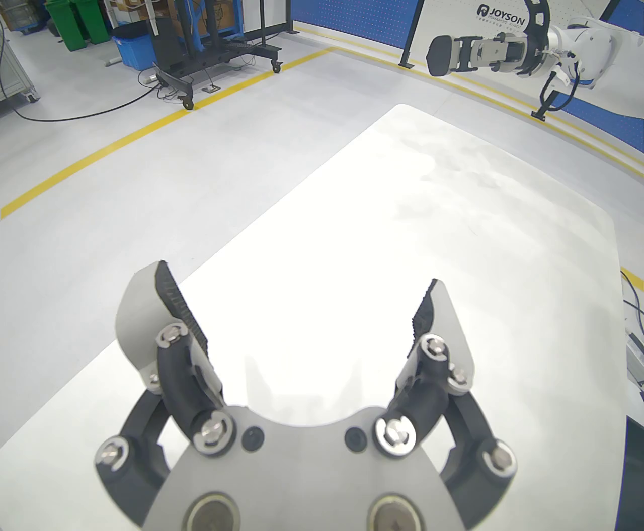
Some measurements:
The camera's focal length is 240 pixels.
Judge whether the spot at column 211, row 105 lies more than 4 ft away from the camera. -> Yes
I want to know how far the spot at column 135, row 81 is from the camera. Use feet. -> Approx. 6.3 ft
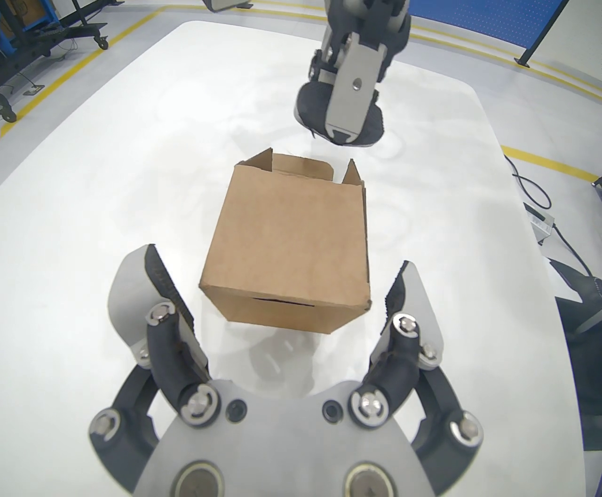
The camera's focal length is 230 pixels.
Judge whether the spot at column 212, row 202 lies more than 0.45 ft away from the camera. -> Yes
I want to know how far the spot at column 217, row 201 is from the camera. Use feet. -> Approx. 0.7 ft
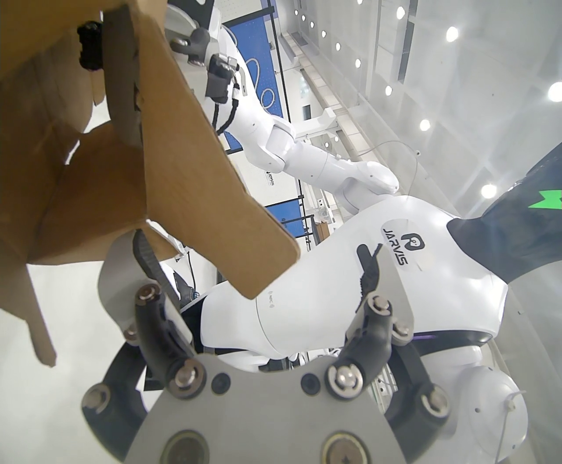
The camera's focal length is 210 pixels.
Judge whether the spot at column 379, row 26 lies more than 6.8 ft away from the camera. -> Yes
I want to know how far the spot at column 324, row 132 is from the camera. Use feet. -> Approx. 17.4 ft
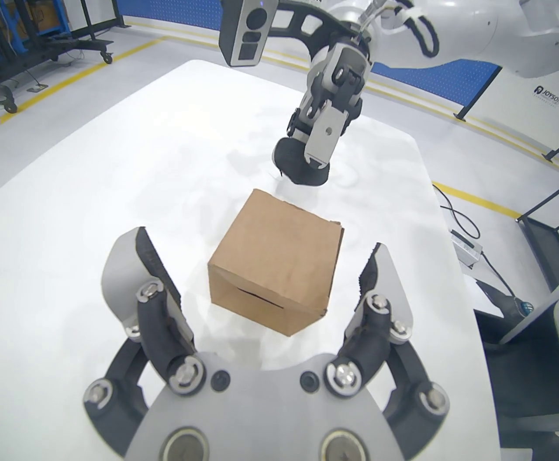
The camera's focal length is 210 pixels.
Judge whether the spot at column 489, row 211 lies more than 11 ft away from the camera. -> No
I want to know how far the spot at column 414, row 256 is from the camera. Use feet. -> Approx. 0.9 ft
